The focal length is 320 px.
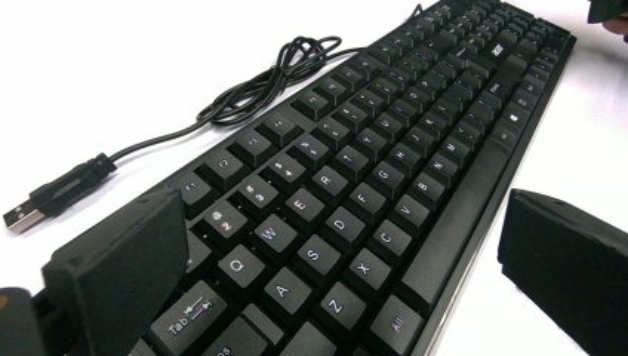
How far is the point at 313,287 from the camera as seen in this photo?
0.410 feet

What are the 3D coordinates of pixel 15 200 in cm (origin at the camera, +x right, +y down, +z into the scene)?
(-13.6, 1.0, 14.6)

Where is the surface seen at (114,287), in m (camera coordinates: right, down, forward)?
(-0.037, 0.020, 0.059)

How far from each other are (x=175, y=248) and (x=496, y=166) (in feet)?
0.57

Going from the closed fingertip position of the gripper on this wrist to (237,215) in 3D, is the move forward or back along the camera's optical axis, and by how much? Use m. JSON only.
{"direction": "forward", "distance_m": 0.021}

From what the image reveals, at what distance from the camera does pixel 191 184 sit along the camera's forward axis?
0.14 metres

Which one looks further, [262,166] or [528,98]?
[528,98]

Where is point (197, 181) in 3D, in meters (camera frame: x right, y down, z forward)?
(-0.051, 0.002, 0.141)

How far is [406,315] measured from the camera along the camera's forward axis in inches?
4.84

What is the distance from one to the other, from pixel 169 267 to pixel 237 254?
49 millimetres

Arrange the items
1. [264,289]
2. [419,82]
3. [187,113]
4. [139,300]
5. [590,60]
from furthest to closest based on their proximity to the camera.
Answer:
[590,60], [419,82], [187,113], [264,289], [139,300]

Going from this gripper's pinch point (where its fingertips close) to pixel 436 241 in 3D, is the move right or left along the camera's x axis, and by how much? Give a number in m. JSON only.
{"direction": "right", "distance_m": 0.046}

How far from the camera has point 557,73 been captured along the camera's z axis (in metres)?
0.27

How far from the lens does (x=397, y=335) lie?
0.12 m

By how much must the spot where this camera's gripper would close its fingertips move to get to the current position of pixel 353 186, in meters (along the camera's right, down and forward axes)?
(0.010, -0.004, 0.045)

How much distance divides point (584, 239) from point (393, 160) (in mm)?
110

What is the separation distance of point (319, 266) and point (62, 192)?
0.12 meters

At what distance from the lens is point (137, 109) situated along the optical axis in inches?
7.61

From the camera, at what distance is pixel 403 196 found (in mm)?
156

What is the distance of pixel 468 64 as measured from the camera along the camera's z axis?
247 millimetres

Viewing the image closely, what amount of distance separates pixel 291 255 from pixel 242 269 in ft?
0.07

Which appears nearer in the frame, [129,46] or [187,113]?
[187,113]

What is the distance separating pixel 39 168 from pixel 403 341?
0.18 m

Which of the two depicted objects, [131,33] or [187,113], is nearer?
[187,113]

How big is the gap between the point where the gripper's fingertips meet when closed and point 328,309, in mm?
41

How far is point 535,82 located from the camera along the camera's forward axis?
247 millimetres

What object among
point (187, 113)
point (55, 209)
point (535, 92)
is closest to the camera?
point (55, 209)
